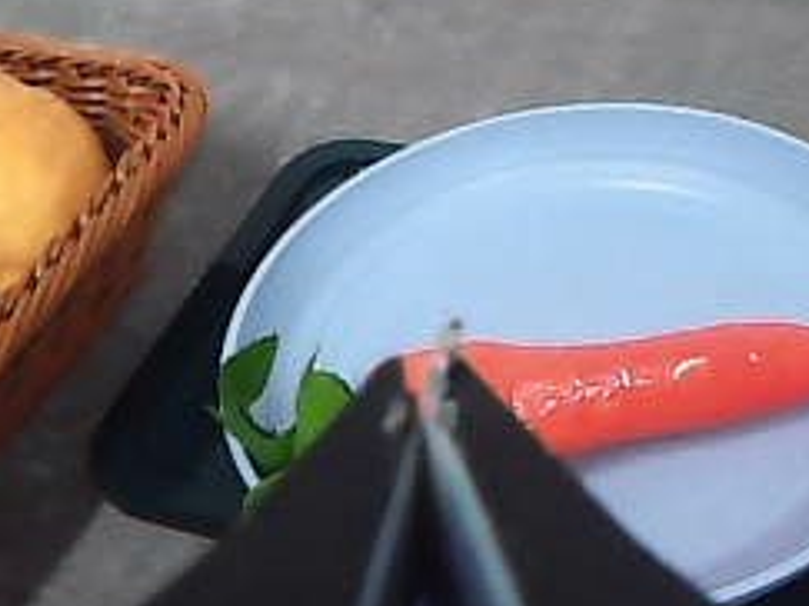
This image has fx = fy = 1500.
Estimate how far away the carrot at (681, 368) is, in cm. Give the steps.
True size ≈ 2.6 cm
Opposite edges: (679, 332), (686, 431)
Size in pixels = sqrt((686 - 679)^2 + (431 - 332)^2) = 99 px
Depth = focal length * true size / size in pixels = 1500 * 2.6 / 99 = 39.4 cm
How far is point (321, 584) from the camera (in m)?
0.089
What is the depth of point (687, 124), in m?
0.475
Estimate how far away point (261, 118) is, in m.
0.564
